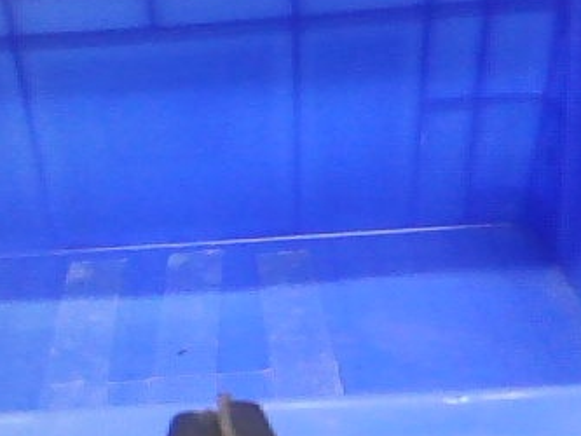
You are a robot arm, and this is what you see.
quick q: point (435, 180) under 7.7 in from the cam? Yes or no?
no
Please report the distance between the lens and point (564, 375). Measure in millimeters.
375 mm
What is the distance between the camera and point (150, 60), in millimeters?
408 mm
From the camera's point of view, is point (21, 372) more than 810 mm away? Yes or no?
no
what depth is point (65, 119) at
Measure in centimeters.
42.0 cm
